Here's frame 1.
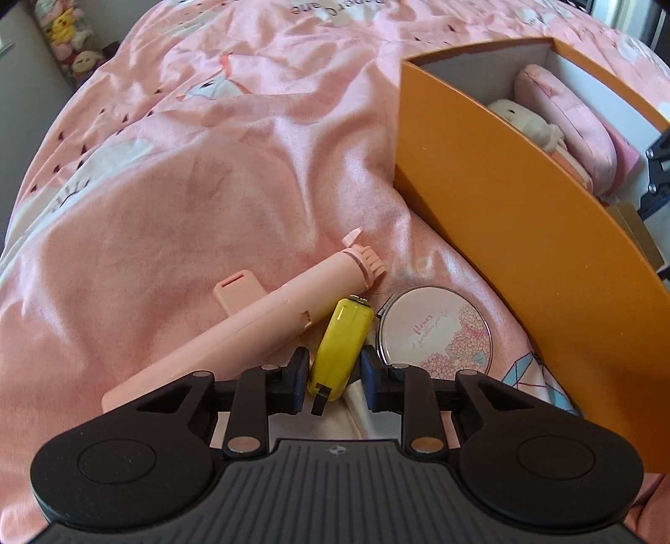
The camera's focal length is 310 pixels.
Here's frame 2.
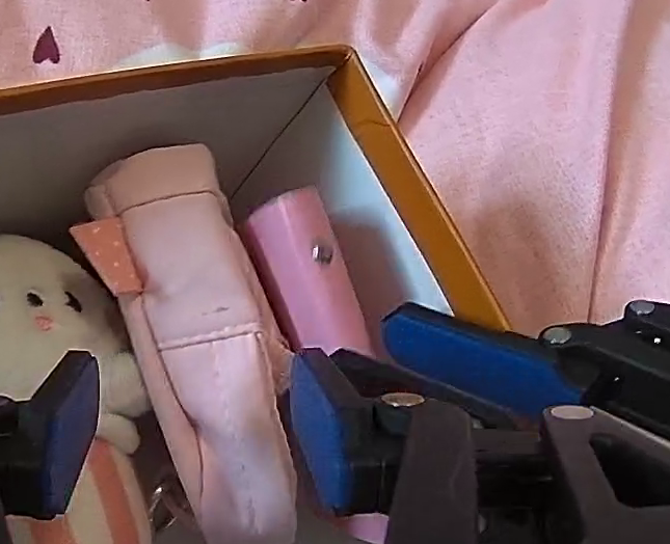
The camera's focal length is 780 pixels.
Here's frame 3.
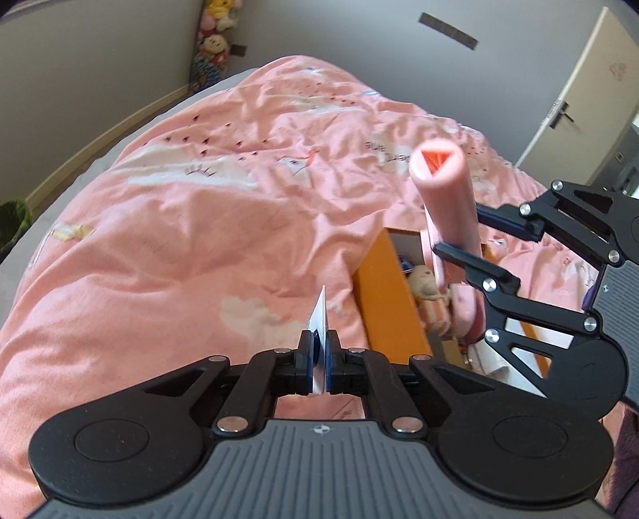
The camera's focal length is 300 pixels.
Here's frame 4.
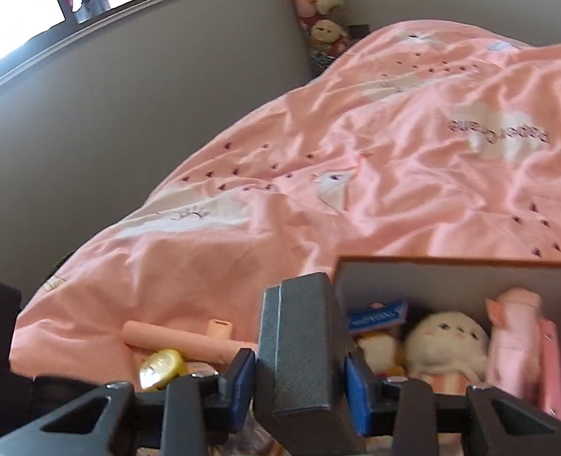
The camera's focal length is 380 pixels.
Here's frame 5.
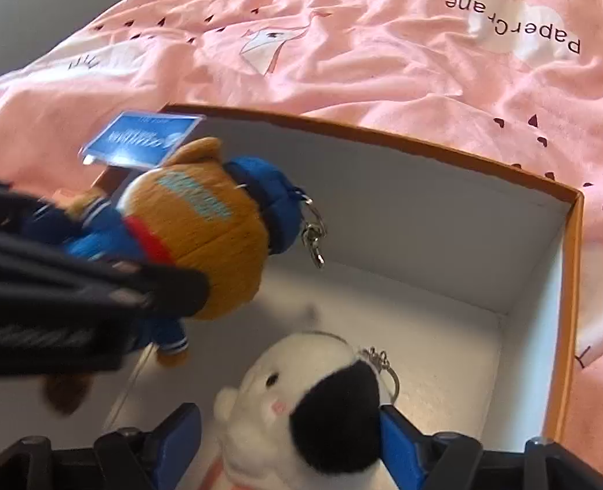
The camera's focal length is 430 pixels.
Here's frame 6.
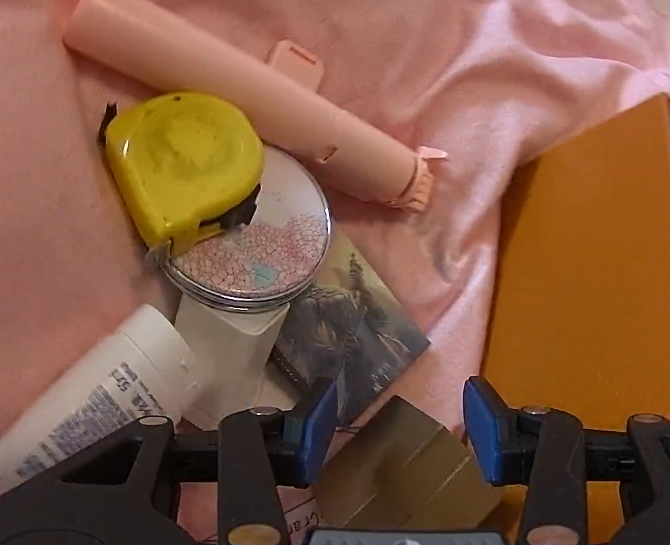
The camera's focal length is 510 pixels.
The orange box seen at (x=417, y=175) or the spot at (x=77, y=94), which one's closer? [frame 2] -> the spot at (x=77, y=94)
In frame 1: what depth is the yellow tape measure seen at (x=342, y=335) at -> 0.141 m
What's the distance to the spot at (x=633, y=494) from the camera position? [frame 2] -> 0.089 m
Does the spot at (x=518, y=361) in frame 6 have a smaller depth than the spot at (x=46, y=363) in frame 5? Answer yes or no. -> no
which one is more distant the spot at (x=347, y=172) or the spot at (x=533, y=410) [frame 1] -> the spot at (x=347, y=172)
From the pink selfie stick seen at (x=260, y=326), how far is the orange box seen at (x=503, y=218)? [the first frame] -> 0.139 m
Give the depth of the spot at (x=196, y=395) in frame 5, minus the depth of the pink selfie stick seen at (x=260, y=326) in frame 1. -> 0.093 m
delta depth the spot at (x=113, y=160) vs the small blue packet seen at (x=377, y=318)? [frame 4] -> 1.121 m
